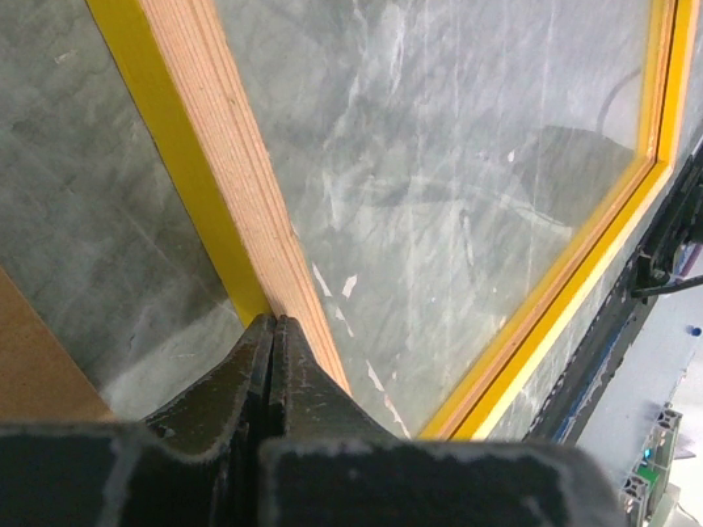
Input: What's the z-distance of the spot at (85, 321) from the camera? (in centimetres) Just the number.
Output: 12.6
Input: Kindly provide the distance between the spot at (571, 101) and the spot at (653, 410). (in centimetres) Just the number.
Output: 67.1
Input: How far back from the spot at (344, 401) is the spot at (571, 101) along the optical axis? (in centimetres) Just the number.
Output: 20.6
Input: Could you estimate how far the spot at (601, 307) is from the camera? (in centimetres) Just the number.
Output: 46.0
